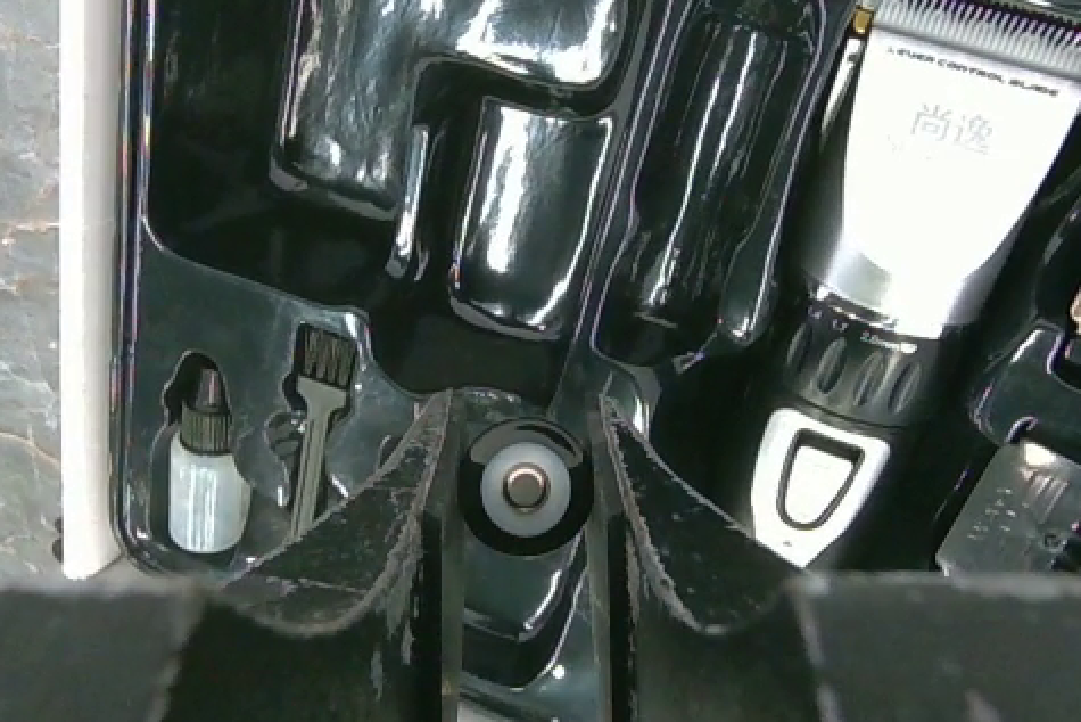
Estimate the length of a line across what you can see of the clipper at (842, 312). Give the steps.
True size ≈ 10.5 cm
Endpoints: (751, 492), (1000, 3)
Size in the image = sqrt((1000 - 751)^2 + (492 - 3)^2) = 549 px
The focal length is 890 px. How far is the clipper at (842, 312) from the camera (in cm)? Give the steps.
Distance = focal length * true size / size in the image = 890 * 10.5 / 549 = 17.0 cm
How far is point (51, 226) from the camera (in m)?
0.28
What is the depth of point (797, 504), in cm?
18.4
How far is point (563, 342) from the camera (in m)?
0.20
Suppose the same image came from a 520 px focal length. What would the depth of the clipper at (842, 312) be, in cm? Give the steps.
Distance = focal length * true size / size in the image = 520 * 10.5 / 549 = 9.9 cm
